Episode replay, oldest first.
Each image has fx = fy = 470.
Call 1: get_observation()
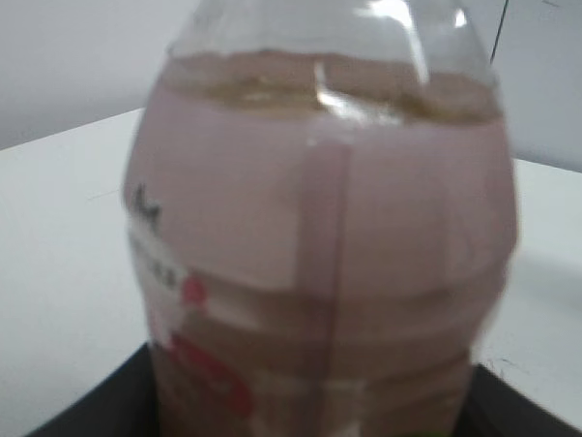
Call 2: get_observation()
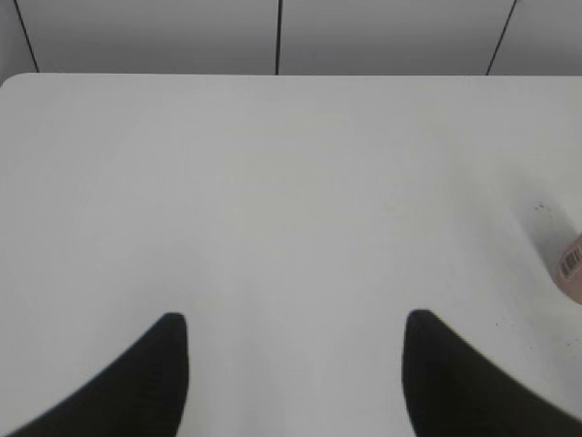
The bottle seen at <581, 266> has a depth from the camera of 0.44 m.
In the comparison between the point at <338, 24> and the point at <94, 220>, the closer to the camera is the point at <94, 220>.
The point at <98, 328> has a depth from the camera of 0.41 m.
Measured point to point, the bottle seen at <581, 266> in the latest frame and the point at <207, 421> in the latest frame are 0.35 m apart.
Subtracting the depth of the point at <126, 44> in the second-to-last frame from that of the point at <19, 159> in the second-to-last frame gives -0.14 m.
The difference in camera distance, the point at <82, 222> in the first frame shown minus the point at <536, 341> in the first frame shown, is 0.08 m.
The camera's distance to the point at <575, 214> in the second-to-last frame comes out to 0.39 m.
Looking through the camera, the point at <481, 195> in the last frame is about 0.56 m away.
